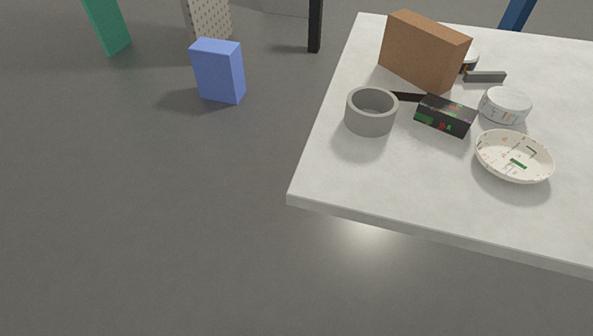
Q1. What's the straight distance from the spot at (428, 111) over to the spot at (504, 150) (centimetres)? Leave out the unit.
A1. 14.2

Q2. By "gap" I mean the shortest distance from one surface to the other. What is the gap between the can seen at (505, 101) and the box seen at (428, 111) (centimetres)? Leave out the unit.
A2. 4.3

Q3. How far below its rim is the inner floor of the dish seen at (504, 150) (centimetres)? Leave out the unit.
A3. 1.7

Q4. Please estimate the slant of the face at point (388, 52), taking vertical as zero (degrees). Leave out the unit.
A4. 0

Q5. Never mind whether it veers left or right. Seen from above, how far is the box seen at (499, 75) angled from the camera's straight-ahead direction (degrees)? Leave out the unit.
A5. 88

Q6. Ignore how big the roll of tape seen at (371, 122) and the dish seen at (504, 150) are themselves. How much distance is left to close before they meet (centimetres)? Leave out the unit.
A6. 13.8

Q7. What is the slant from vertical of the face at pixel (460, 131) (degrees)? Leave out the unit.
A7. 0

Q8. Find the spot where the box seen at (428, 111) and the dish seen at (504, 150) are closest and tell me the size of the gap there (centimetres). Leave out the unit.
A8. 1.9

